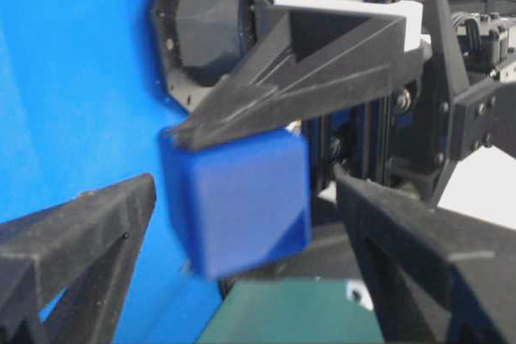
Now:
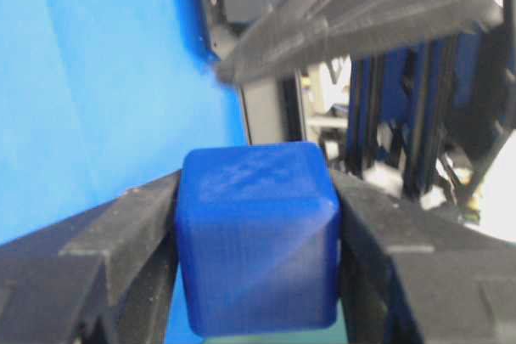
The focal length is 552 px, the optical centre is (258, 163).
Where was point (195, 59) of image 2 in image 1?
[153, 101]
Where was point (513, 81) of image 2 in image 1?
[449, 110]
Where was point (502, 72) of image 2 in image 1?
[439, 102]
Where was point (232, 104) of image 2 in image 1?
hidden
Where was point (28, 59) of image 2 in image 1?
out of view
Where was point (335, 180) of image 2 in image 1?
moved
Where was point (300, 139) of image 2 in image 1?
hidden
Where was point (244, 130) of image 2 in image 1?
hidden
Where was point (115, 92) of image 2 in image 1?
[75, 134]
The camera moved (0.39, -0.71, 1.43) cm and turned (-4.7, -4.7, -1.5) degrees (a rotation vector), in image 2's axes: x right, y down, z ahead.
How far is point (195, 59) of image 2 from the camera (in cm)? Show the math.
Match in image 1: (153, 101)
Lens distortion: small
With the camera's turn undone = (153, 101) rotated by (4.7, 4.7, 1.5) degrees = (201, 53)
Parallax in x = 201 − 195 = 6 px, too small to triangulate
Depth by eye ≈ 54.5 cm
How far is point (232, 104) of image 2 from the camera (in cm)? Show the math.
Match in image 1: hidden, so can't triangulate
Depth by eye ≈ 61.2 cm
